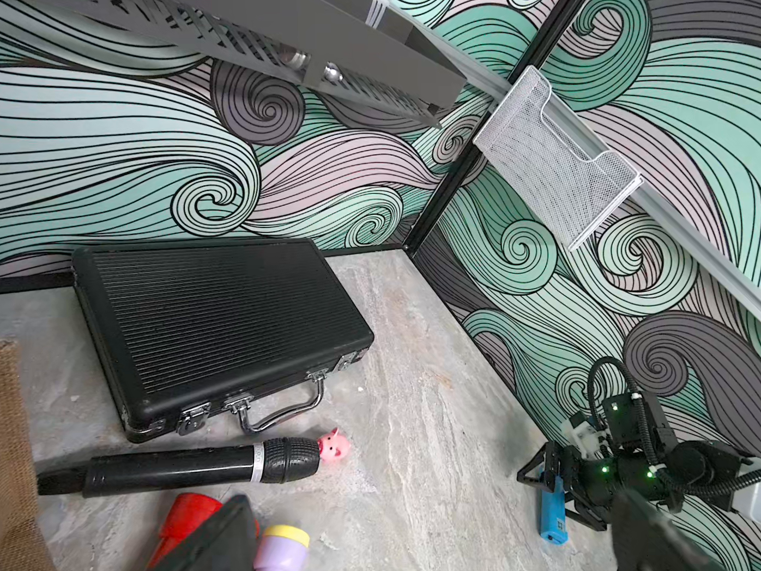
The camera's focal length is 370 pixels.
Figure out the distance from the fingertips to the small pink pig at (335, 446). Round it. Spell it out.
thirty-eight centimetres
